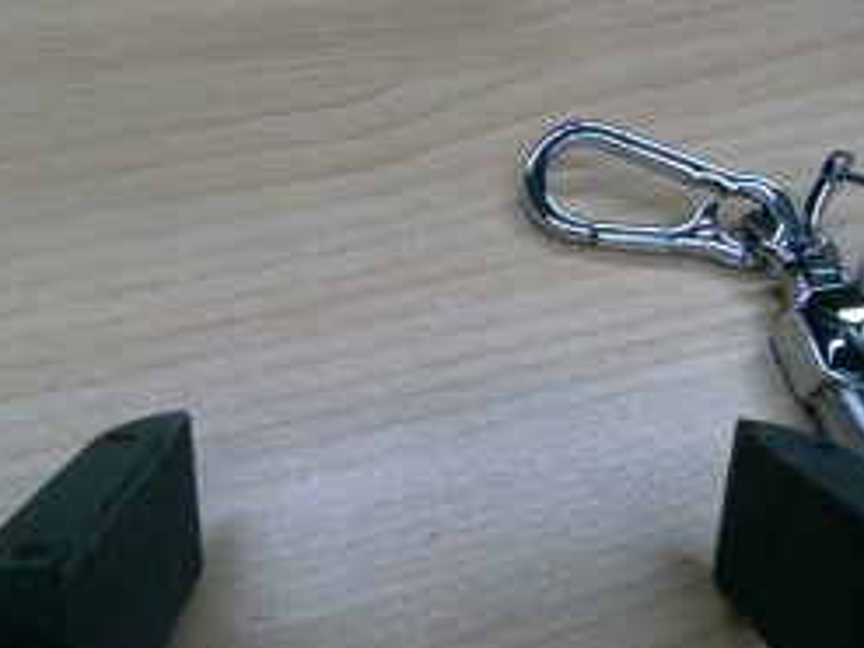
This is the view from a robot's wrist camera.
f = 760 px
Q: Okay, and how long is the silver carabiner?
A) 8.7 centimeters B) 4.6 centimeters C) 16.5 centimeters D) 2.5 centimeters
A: B
